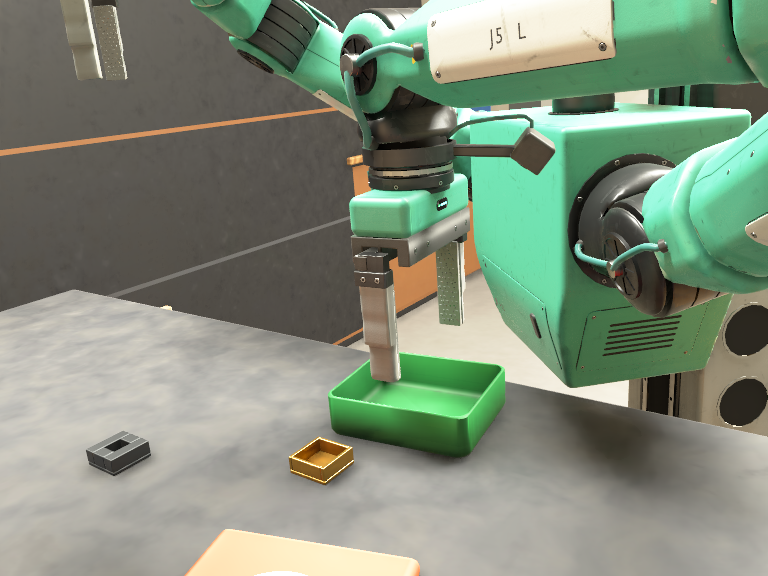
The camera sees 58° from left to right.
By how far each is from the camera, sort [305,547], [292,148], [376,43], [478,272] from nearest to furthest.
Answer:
[305,547]
[376,43]
[292,148]
[478,272]

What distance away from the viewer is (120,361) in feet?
2.434

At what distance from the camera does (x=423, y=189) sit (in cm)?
48.5

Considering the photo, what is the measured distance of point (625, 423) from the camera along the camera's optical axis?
537 mm

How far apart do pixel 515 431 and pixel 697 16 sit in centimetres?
34.2

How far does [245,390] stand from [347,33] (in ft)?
1.118

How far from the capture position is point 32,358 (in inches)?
30.33

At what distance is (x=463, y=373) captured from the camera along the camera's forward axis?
1.943 ft

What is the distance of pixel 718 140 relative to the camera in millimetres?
677

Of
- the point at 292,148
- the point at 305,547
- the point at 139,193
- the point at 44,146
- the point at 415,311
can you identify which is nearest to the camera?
the point at 305,547

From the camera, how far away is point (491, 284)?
0.959 metres

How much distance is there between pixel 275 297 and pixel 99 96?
921 mm

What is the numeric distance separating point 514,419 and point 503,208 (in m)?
0.358

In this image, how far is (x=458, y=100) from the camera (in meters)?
0.425

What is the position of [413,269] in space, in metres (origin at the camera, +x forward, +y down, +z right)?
(3.209, -0.086, 0.138)

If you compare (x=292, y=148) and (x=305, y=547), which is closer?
(x=305, y=547)

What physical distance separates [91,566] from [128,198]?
5.525 feet

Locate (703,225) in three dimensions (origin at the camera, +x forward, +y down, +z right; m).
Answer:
(0.472, -0.043, 0.220)

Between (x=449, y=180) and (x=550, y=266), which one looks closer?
(x=449, y=180)

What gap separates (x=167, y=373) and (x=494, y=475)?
14.67 inches

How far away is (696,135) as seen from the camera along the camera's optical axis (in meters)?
0.672

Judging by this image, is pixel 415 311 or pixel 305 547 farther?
pixel 415 311

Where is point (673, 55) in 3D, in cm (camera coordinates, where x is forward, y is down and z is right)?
(30.1, -10.2, 12.7)
